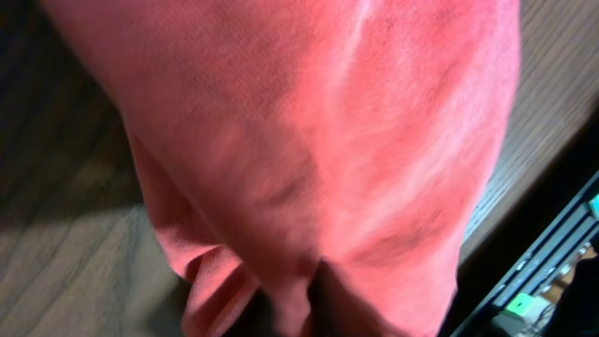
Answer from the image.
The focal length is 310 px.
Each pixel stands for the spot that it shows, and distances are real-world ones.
the point at (220, 143)–the point at (29, 30) distance ... 5.9 cm
the point at (28, 22) distance from lens ... 8.2 cm
the point at (29, 30) vs the point at (576, 93) nearer ... the point at (29, 30)
viewer distance to the point at (220, 143) ... 10.0 cm
viewer distance to the point at (557, 45) ... 15.4 cm
the point at (533, 119) z-depth ... 17.0 cm
